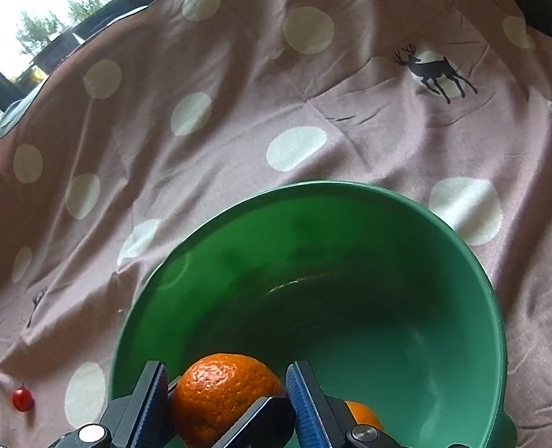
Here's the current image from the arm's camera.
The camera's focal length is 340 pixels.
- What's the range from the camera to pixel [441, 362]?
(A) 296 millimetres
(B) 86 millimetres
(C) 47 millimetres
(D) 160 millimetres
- (D)
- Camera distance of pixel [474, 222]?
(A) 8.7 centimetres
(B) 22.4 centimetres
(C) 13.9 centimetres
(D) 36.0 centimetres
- (B)
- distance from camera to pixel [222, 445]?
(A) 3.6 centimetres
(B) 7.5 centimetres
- (B)
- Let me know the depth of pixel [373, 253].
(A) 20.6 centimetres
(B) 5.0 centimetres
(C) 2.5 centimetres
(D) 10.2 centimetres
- (A)
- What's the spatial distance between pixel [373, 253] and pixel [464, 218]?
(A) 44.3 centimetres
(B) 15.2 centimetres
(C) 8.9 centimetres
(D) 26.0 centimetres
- (C)
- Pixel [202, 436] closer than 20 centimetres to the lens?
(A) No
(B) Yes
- (B)
